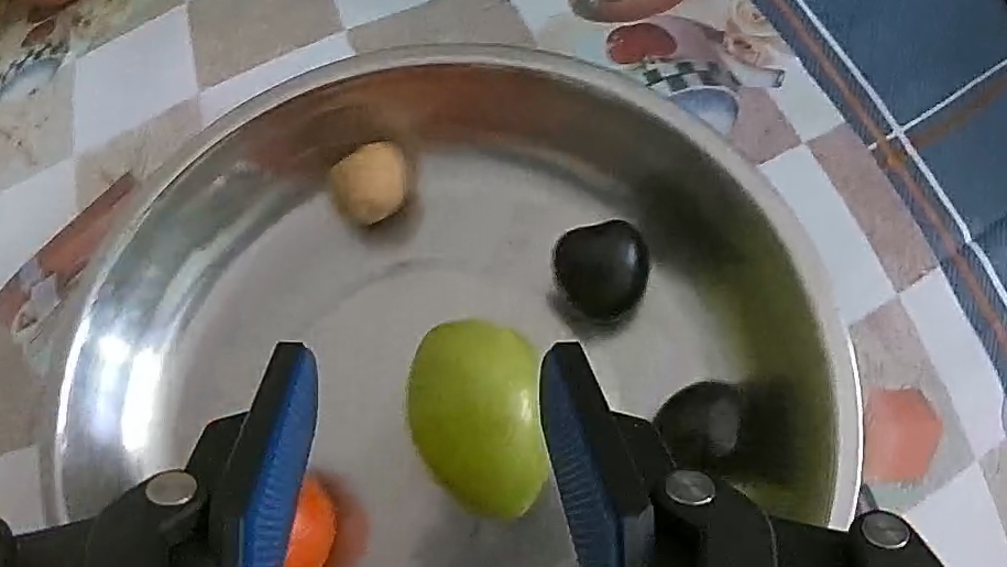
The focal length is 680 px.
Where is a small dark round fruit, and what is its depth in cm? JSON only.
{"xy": [600, 264], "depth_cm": 18.1}
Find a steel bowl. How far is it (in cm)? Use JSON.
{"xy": [233, 254], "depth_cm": 22.5}
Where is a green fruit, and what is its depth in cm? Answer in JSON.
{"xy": [471, 378], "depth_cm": 16.0}
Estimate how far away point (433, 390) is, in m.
0.16
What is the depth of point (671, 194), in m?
0.19
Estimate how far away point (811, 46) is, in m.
0.22
